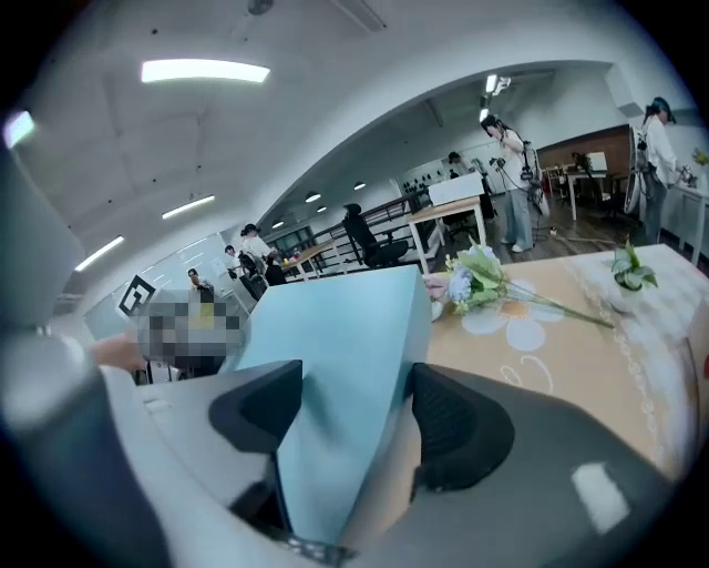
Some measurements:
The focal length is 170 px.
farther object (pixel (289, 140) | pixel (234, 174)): pixel (234, 174)
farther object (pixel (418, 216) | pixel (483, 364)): pixel (418, 216)
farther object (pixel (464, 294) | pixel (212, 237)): pixel (212, 237)
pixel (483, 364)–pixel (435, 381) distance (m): 0.18
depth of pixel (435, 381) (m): 0.07
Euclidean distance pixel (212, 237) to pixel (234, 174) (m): 1.82
